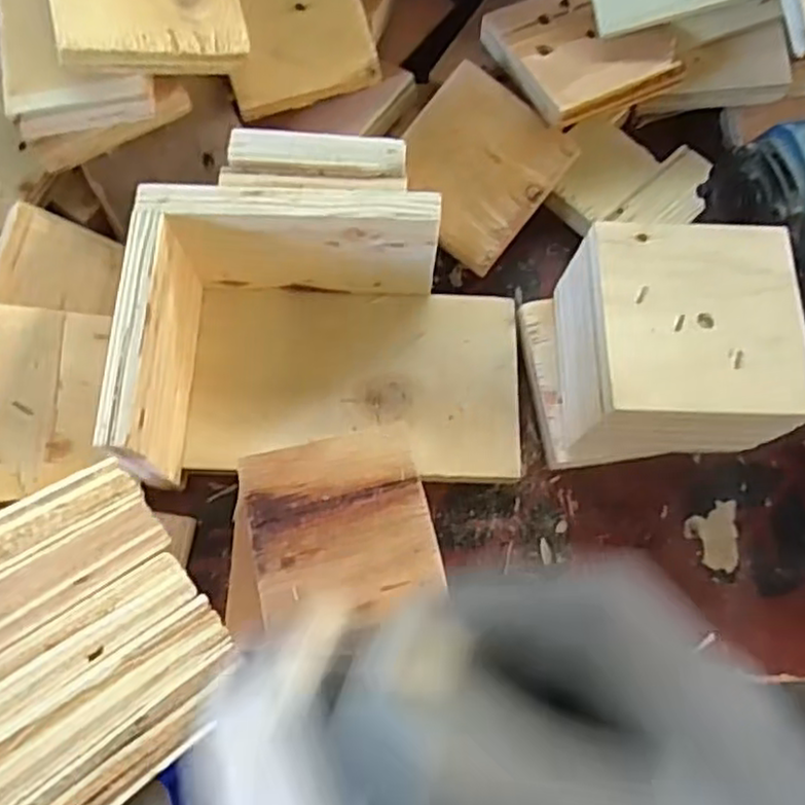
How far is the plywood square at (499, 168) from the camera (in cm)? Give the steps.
Edges: (541, 117), (439, 245)
True size ≈ 9.4 cm
Size in the image = √((541 − 439)² + (245 − 117)²) = 164 px
Focal length ≈ 720 px
Distance = focal length × true size ÷ size in the image = 720 × 9.4 ÷ 164 = 41.3 cm
